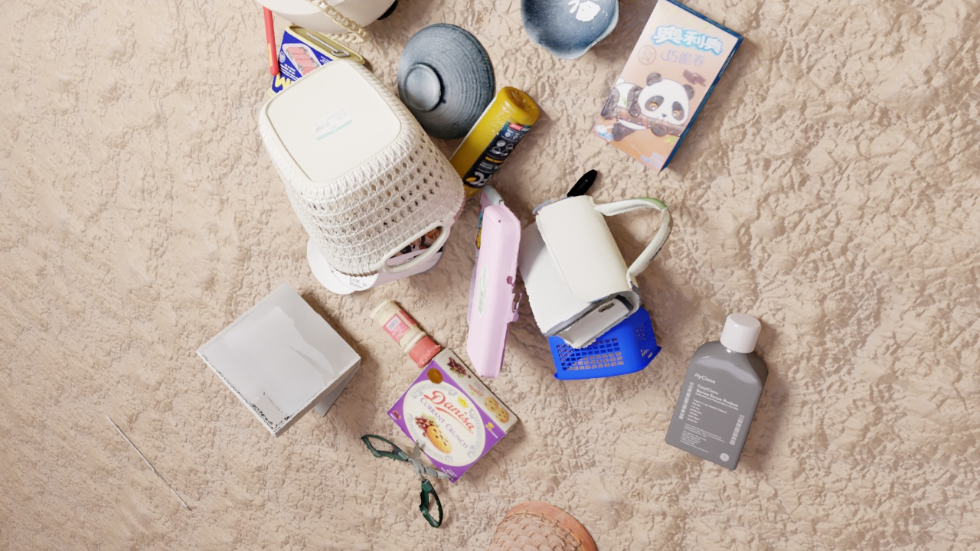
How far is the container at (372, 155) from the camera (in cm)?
80.0
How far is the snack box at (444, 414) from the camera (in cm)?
100.3
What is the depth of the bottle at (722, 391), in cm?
78.6
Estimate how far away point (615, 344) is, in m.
0.785
